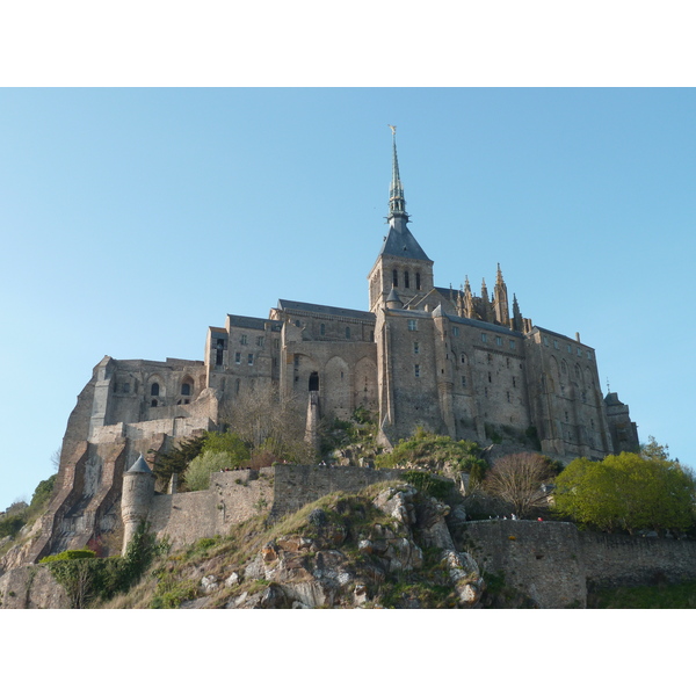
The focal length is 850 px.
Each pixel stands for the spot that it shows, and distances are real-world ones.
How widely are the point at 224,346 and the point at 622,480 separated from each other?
39530 millimetres

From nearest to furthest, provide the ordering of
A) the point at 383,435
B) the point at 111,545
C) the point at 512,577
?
the point at 512,577, the point at 111,545, the point at 383,435

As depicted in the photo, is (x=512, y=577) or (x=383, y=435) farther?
(x=383, y=435)

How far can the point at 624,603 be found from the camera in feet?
128

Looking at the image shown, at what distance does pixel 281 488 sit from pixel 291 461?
1094 centimetres

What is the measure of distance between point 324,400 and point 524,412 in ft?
55.7

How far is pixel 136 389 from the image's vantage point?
72.4m

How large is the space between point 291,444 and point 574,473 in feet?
59.6

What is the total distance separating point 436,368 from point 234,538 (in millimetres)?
31532

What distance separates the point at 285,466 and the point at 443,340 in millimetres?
29935

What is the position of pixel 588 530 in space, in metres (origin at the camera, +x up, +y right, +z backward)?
(-9.03, 11.90, -41.97)

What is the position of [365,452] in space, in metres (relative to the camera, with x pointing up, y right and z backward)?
(-7.47, 1.28, -60.44)

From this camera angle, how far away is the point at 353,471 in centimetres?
4244

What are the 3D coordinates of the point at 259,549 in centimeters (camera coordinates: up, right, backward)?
(-890, -393, -3756)

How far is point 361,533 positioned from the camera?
37656 mm

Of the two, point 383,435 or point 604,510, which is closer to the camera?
point 604,510

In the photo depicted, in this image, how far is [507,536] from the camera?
129ft

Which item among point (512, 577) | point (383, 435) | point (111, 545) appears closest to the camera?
point (512, 577)

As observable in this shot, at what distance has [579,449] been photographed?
69.9 m

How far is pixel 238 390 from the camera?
70.8 metres

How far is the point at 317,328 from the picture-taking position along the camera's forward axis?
260 feet

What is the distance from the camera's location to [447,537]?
38.9 m
